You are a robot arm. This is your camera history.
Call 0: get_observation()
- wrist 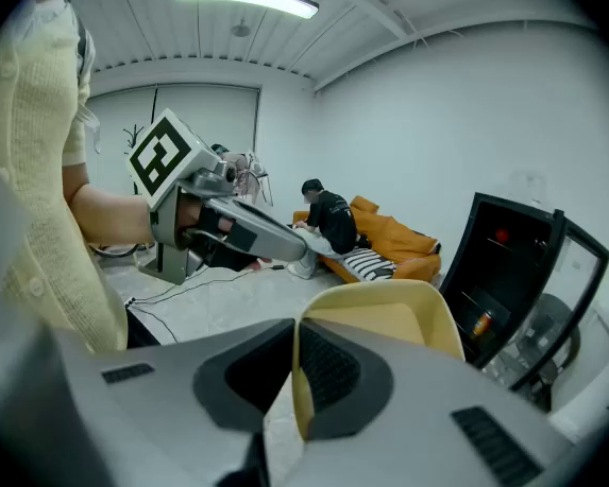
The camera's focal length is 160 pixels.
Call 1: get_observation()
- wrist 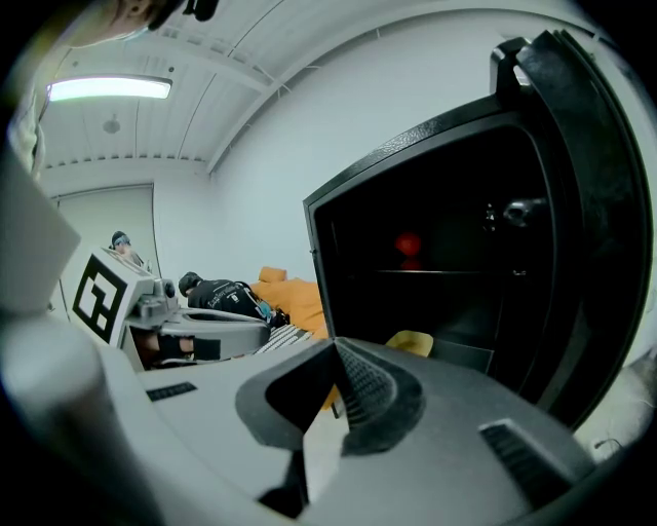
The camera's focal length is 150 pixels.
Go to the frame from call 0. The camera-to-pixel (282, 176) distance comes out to 8.5 feet.
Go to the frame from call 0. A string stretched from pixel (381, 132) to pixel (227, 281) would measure 7.5 feet.
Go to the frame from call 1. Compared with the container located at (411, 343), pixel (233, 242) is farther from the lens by 5.2 feet.
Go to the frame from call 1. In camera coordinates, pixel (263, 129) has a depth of 4.3 feet.
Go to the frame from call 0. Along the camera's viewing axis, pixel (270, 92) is 6.7 feet out.
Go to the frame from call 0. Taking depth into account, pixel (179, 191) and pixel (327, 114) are 9.8 feet apart.
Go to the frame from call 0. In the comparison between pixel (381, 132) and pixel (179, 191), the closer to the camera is pixel (179, 191).
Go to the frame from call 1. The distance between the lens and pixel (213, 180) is 7.0 feet.
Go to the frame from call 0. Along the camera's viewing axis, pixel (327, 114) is 7.2 feet out.
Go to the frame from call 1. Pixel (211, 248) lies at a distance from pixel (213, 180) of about 4.0 feet.
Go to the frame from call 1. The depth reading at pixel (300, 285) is 4.0 feet.
